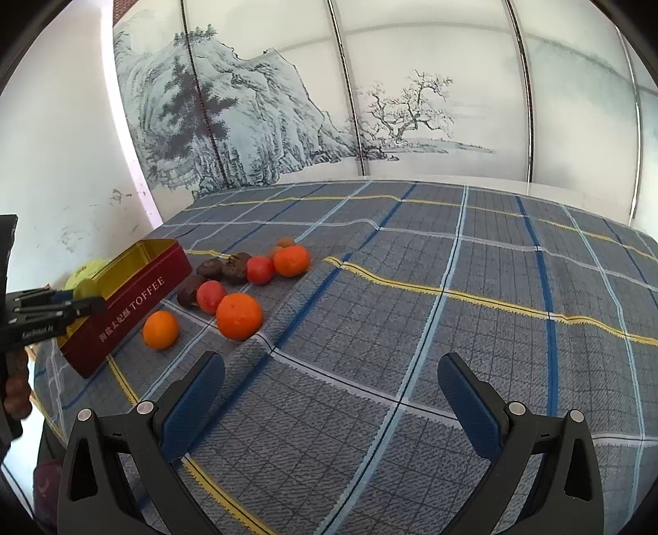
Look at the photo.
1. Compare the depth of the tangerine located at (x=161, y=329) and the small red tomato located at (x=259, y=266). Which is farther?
The small red tomato.
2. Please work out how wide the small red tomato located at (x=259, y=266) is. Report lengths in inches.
Somewhere near 1.1 in.
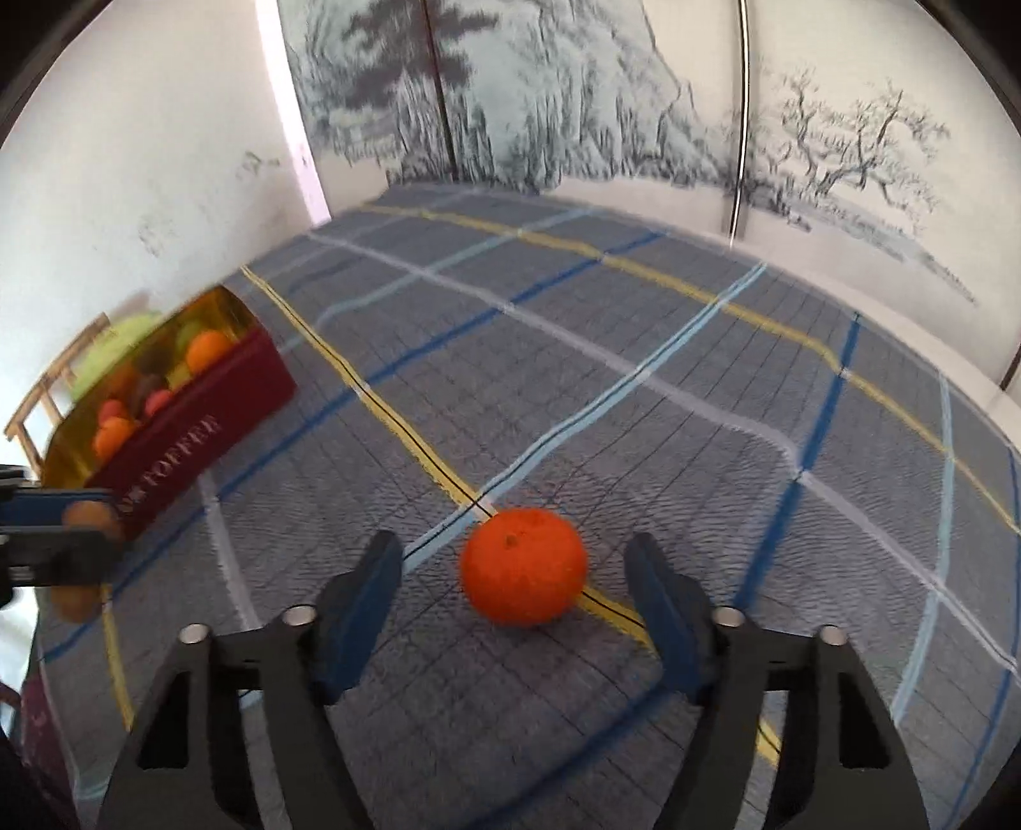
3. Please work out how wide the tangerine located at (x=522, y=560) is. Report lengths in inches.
Somewhere near 1.5 in.
